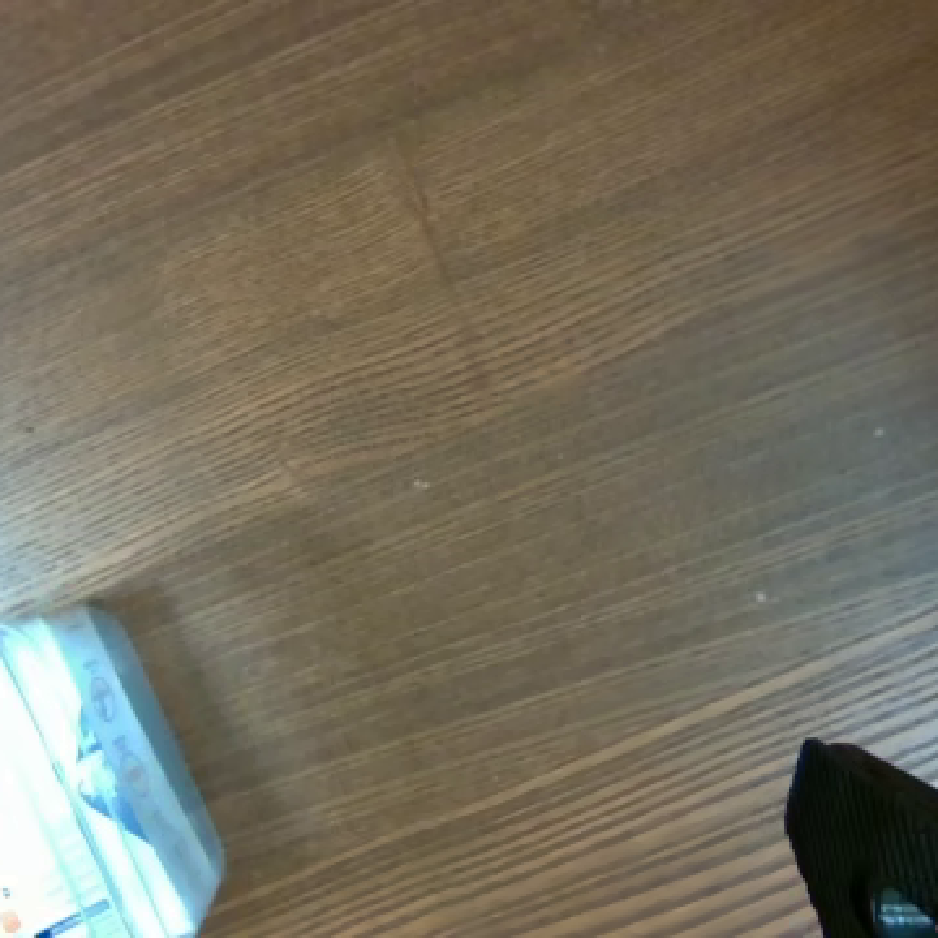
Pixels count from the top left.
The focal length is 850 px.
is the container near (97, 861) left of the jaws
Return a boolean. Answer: True
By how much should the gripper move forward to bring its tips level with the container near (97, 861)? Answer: 4.2 in.
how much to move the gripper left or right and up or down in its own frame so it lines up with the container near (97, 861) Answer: Left: 3.7 in and down: 5.5 in.
